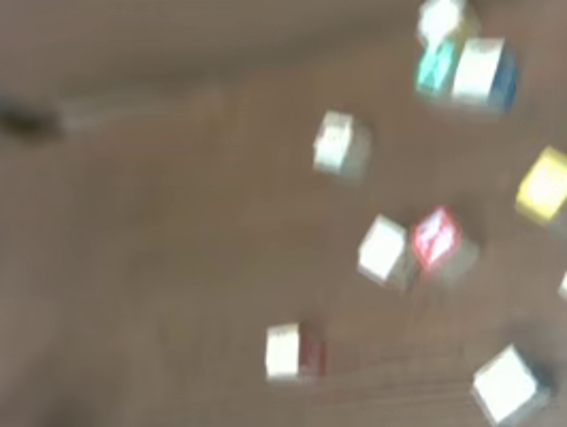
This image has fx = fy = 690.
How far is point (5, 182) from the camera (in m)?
0.948
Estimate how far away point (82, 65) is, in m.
0.752
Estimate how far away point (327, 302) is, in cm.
53.6
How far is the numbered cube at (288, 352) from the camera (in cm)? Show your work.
Actual span ~ 4.1 cm
Endpoints: (267, 352), (322, 352)
Span in pixels = 322 - 267 = 55 px
Depth = focal length * actual span / span in pixels = 690 * 4.1 / 55 = 51.4 cm
